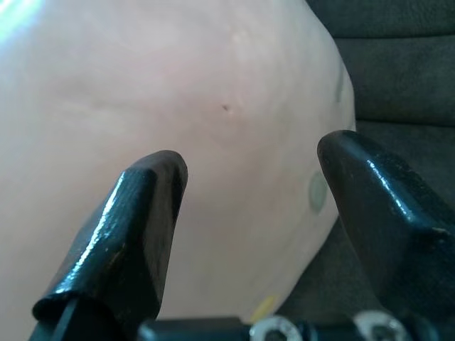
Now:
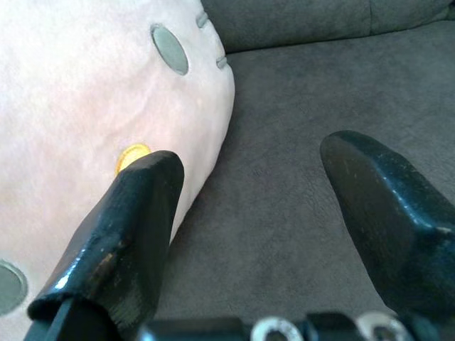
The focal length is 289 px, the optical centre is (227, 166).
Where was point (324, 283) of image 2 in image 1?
out of view
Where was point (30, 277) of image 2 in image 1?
out of view
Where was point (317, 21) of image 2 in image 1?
[434, 111]
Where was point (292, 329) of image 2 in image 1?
on the gripper
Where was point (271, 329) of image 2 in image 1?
on the gripper
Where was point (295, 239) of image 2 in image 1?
out of view
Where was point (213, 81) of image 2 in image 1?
hidden
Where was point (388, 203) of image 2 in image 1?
on the gripper
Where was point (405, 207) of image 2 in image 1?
on the gripper
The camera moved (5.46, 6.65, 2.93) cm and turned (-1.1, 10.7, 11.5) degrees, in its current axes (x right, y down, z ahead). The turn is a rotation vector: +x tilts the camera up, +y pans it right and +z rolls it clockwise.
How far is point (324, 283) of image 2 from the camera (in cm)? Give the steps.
Match in image 1: out of view, so can't triangulate
Depth by eye ≈ 24.4 cm
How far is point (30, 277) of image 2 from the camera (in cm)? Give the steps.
Match in image 1: out of view, so can't triangulate
Depth by eye ≈ 14.4 cm
